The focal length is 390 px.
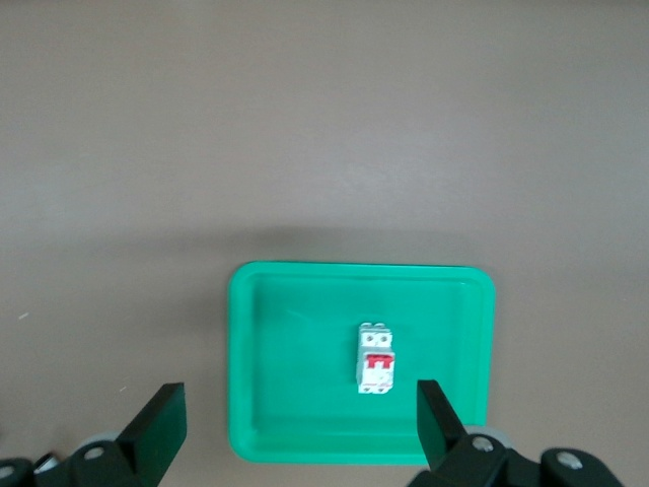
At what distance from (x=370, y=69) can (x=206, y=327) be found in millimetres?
392

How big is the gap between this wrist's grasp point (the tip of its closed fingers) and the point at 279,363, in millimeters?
378

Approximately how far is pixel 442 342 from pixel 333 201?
23.9 cm

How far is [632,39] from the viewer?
1.607 ft

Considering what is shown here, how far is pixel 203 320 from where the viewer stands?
1.691ft

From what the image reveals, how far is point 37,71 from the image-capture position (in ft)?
1.57

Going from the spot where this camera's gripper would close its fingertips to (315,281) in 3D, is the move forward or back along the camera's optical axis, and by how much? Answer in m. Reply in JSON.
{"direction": "forward", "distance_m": 0.350}

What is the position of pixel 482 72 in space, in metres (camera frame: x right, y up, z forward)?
(0.196, 0.217, 0.491)

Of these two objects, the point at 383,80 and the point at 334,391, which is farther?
the point at 334,391

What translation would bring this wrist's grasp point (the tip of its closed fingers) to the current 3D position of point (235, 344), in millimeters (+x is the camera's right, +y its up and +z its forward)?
(-104, -65, 330)

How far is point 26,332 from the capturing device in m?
0.51

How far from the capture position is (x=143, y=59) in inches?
18.88

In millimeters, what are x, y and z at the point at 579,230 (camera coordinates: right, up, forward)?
(334, 19, 514)

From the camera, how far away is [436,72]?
48.9cm

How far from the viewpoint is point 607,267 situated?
0.52m

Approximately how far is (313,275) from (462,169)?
23.5cm

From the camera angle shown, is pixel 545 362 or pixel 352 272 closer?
pixel 352 272

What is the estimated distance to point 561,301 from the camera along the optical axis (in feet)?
1.72

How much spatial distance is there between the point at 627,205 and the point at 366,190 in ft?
1.13

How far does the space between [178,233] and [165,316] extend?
110 millimetres

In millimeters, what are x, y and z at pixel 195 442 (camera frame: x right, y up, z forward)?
(-180, -271, 533)

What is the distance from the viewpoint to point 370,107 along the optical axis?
19.37 inches

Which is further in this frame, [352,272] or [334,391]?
[334,391]

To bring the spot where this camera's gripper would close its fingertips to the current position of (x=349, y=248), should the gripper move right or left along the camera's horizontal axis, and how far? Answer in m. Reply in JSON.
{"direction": "right", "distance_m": 0.040}

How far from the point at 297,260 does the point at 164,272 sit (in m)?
0.17
